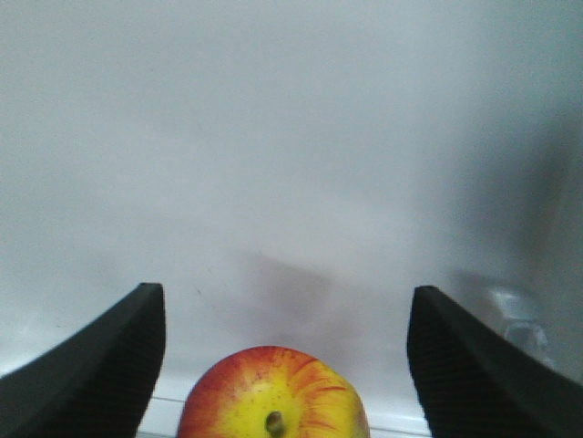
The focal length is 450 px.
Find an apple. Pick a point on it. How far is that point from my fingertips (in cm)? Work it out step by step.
Where the fingertips would meet: at (292, 316), depth ≈ 12.0 cm
Apple: at (272, 401), depth ≈ 16.9 cm
Ahead = object depth − fingertip depth = 16.9 − 12.0 = 4.9 cm
Right of the fingertips ≈ -0.7 cm
Down from the fingertips ≈ 4.4 cm
Distance = √(ahead² + right² + down²) = √(4.9² + (-0.7)² + 4.4²) = 6.6 cm
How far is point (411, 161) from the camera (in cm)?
17.7
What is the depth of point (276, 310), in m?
0.211
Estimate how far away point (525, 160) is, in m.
0.175
